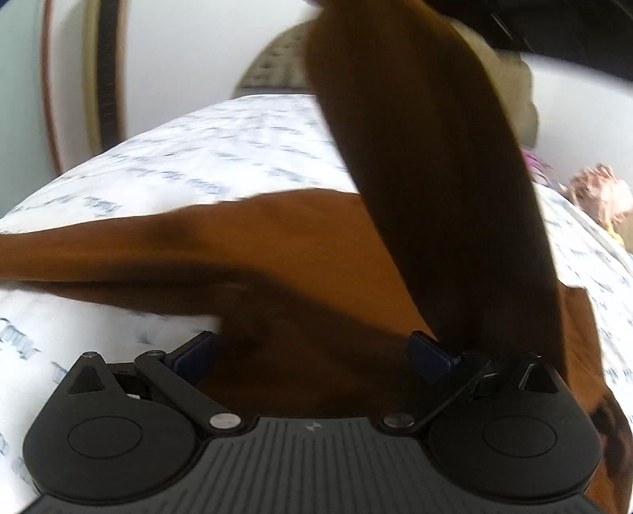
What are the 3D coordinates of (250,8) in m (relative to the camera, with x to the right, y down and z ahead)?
(-0.211, -0.858, 0.724)

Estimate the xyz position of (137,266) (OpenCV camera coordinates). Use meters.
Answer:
(-0.105, 0.004, 0.156)

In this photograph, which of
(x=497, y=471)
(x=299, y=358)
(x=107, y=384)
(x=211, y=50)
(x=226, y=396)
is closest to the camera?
(x=497, y=471)

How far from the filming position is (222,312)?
0.167m

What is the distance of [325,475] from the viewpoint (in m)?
0.044

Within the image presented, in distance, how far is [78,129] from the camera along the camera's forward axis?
2.463ft

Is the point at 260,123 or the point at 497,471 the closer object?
the point at 497,471

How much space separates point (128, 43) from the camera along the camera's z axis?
0.641 m

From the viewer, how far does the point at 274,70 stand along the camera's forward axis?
891 mm

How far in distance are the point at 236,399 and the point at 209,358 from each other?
3.2 cm

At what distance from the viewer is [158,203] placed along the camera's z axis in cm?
22.5

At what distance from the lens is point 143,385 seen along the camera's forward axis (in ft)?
0.266

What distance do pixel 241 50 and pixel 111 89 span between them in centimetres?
47.8

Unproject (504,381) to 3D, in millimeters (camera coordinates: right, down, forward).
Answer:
(64, 40, 77)

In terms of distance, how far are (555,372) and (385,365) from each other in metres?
0.106

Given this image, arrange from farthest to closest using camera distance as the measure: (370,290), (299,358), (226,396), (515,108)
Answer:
(515,108) → (370,290) → (299,358) → (226,396)

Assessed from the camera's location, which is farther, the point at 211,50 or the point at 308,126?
the point at 211,50

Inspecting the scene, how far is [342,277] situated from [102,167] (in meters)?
0.311

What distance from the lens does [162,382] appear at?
0.073 m

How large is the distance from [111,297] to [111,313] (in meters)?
0.011

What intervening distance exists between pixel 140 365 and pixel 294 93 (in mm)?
1119

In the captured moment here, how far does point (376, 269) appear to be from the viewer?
22.4 centimetres

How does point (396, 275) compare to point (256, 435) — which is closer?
point (256, 435)
